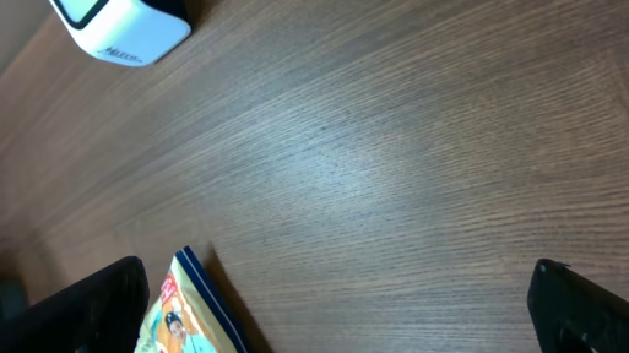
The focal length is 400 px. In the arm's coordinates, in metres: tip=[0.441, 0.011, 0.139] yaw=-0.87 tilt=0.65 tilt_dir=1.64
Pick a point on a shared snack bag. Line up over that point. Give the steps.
Shared snack bag: at (188, 326)
Spot straight below the gripper: (478, 180)
Offset right in the picture ≈ -0.223 m
Offset up in the picture ≈ -0.143 m
Picture right, in the arm's axes = (cos(yaw), sin(yaw)) = (cos(-0.87), sin(-0.87)) = (0.645, -0.764)
Picture up, in the arm's axes = (-sin(yaw), cos(yaw)) = (0.764, 0.645)
Move = offset right × picture right + offset up × picture up = -0.223 × (0.645, -0.764) + (-0.143) × (0.764, 0.645) = (-0.253, 0.078) m
Target = tip + move = (0.441, 0.011) + (-0.253, 0.078) = (0.188, 0.089) m
Length of the move = √((-0.253)² + 0.078²) = 0.265 m
Lined up to begin with (within 0.02 m)? 0.265 ≥ 0.02, so no
